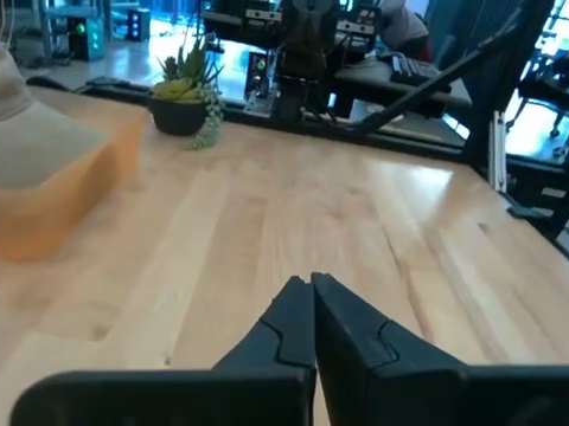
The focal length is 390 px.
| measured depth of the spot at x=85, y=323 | 25.8 centimeters |
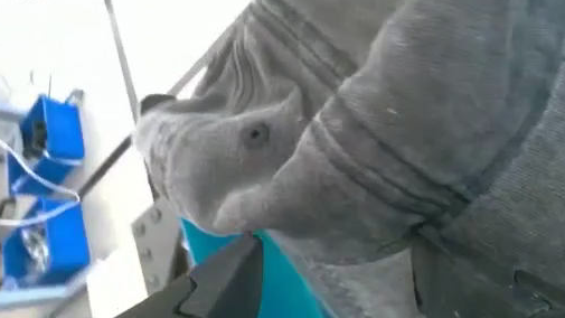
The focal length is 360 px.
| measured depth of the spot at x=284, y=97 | 11.8 centimeters |
